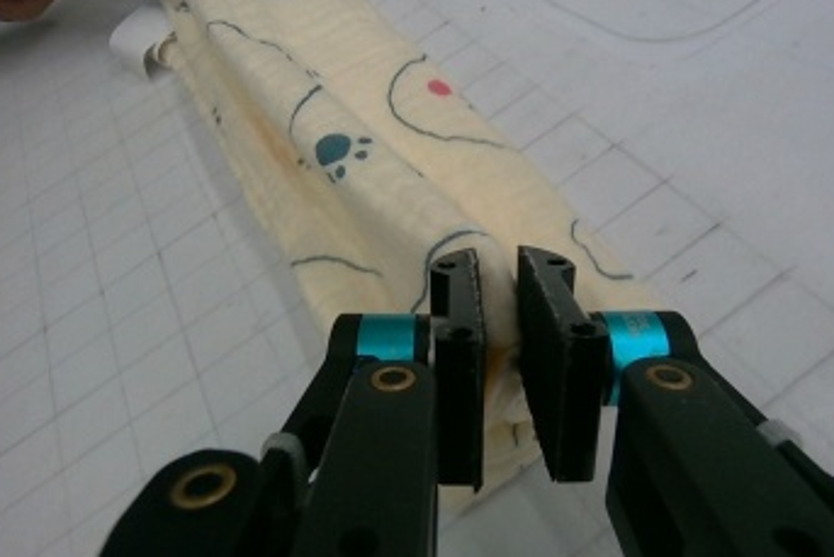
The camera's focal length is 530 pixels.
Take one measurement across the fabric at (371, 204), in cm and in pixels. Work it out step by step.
Physical span ~ 8.1 cm
Edges: (297, 276), (470, 108)
Apparent span = sqrt((470 - 297)**2 + (276 - 108)**2) = 241 px
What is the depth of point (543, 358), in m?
0.085
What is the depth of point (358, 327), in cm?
8.6
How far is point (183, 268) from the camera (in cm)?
18.3
